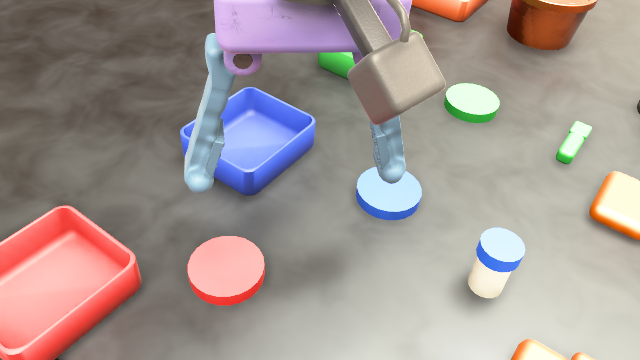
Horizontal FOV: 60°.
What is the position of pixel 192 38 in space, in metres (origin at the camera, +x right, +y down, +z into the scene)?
(-0.141, -0.156, 0.608)

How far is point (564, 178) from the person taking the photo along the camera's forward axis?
1.563 ft

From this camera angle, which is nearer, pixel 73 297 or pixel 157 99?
pixel 73 297

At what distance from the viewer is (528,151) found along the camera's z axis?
50.0 cm

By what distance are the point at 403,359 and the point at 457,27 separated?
0.447 m

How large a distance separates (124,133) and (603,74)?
0.502 meters

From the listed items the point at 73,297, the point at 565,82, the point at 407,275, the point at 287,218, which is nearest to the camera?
the point at 73,297

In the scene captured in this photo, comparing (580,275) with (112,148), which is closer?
(580,275)

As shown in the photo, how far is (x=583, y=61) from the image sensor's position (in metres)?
0.620

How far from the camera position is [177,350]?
1.118 ft

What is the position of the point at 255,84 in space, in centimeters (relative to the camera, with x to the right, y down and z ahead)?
(-6.4, -9.5, 55.1)

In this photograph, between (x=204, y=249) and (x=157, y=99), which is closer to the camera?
(x=204, y=249)

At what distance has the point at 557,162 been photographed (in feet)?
1.612

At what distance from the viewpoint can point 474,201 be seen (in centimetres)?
45.0

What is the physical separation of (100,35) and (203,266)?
0.351m

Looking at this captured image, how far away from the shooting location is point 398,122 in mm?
311

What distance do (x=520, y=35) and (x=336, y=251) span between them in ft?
1.267

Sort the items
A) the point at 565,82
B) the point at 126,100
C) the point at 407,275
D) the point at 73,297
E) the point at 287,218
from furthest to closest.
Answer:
the point at 565,82 → the point at 126,100 → the point at 287,218 → the point at 407,275 → the point at 73,297

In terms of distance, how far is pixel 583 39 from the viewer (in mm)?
657

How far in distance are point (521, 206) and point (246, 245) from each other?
0.739ft

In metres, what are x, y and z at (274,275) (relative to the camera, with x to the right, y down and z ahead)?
(-0.032, 0.067, 0.386)

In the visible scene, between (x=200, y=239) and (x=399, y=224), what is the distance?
0.151 meters

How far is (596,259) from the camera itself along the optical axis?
1.355 ft
